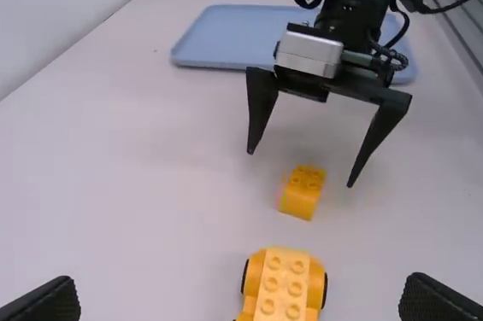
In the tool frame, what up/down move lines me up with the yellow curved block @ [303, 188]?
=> down 7.5 centimeters
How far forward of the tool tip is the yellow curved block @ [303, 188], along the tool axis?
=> 19.9 centimeters
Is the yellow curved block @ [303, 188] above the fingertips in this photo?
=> yes
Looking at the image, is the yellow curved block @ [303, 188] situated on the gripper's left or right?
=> right
